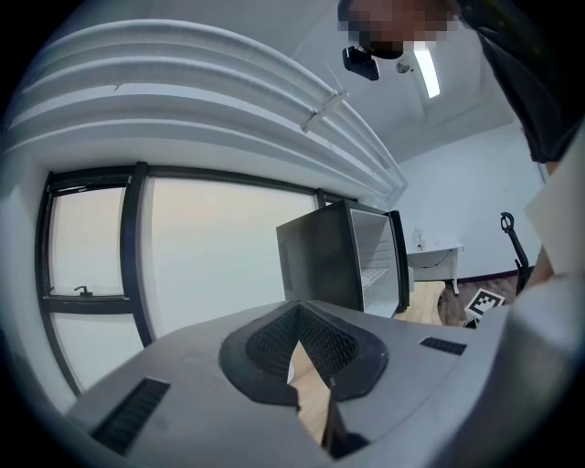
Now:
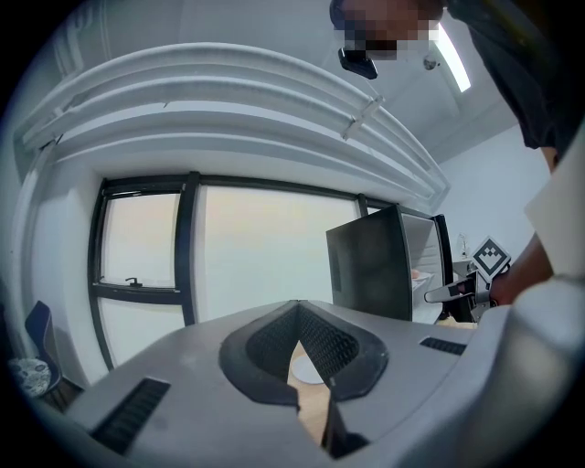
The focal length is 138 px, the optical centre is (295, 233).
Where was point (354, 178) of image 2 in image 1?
[312, 172]
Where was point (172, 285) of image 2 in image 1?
[121, 292]
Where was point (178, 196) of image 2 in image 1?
[124, 190]
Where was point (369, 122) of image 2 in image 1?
[331, 115]
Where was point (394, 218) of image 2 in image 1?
[343, 212]
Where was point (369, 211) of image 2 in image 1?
[325, 206]
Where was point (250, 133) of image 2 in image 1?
[204, 120]
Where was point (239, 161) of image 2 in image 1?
[189, 150]
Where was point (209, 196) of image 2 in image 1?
[157, 189]
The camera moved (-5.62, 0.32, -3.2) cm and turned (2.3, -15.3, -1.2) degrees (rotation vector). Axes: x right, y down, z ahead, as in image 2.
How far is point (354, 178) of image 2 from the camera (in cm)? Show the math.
Match in image 1: (312, 172)
Lens distortion: small
With the camera's turn undone = (312, 172) rotated by (-2.3, 15.3, 1.2) degrees = (352, 175)
Shift in y = 175 - 178 = -3 px, too small to triangulate
Depth by eye: about 118.7 cm
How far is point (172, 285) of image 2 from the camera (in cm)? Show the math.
Match in image 1: (121, 292)
Lens distortion: too large to triangulate
Depth by eye: about 70.6 cm
